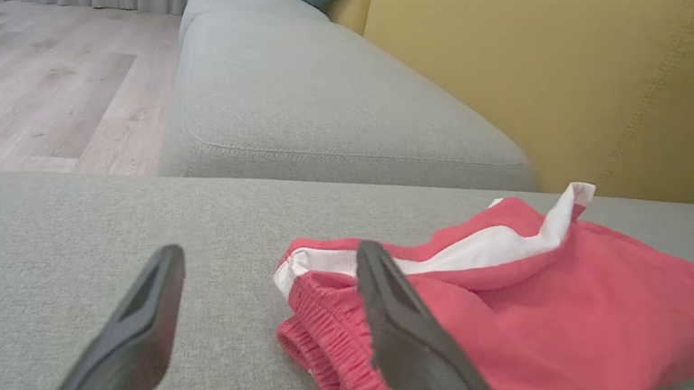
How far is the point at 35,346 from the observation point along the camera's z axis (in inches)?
7.80

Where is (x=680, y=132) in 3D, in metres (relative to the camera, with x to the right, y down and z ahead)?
(0.441, -0.082, 0.665)

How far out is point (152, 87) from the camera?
1755 millimetres

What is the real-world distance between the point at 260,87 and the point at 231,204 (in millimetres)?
386

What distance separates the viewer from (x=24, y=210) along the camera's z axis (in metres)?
0.301

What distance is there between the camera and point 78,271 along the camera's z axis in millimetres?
250

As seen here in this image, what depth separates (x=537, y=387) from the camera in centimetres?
18.7

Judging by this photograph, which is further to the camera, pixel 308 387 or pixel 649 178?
pixel 649 178

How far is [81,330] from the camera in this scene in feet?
0.698

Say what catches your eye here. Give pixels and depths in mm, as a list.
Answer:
- yellow backrest [592, 54]: 708 mm

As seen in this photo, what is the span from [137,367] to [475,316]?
171 millimetres

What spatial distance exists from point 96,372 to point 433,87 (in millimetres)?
956

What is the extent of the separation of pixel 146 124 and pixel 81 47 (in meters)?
1.086

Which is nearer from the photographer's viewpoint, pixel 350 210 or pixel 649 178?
pixel 350 210

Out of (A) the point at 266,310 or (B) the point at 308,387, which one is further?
(A) the point at 266,310

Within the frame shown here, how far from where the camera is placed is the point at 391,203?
41.7cm

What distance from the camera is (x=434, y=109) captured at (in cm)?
77.6

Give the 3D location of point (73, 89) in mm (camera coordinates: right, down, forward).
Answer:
(-1039, -413, 1561)
